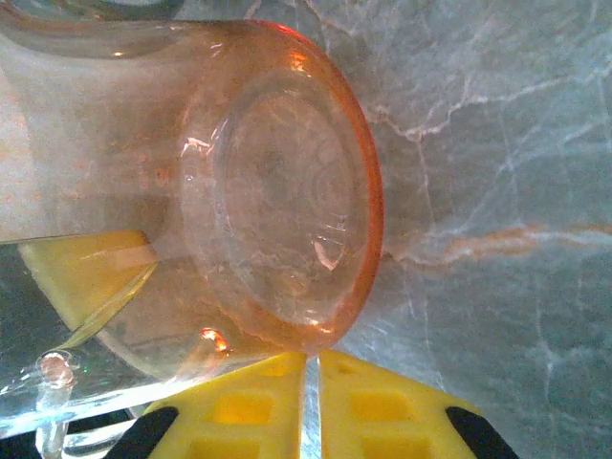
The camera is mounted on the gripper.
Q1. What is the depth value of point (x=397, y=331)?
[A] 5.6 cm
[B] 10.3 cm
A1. [B] 10.3 cm

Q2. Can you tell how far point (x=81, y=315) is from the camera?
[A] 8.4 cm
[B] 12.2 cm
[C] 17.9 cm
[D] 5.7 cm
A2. [B] 12.2 cm

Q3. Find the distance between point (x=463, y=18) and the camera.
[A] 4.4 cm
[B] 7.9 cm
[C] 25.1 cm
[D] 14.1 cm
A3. [B] 7.9 cm

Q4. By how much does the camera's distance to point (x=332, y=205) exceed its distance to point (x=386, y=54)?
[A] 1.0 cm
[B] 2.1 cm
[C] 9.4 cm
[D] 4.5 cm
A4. [B] 2.1 cm

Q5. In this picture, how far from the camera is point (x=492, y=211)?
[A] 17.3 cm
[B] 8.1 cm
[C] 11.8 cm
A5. [B] 8.1 cm

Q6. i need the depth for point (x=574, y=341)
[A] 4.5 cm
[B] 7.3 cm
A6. [B] 7.3 cm

